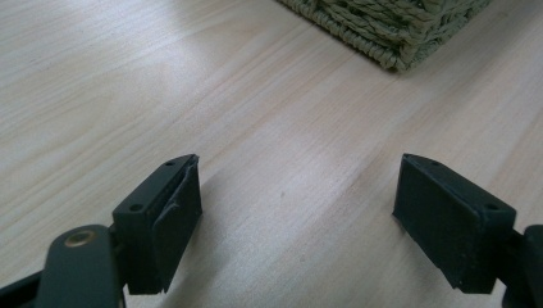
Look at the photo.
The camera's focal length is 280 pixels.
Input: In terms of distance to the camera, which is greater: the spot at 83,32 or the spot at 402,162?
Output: The spot at 83,32.
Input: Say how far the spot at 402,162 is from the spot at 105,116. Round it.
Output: ~16 centimetres.
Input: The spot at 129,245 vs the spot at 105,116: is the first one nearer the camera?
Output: Yes.
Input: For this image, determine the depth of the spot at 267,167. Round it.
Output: ~15 centimetres.
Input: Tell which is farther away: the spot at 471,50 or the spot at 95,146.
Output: The spot at 471,50.
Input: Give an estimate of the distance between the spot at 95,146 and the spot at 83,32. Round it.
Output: ~10 centimetres.
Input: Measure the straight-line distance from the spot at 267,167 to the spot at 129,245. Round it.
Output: ~9 centimetres.
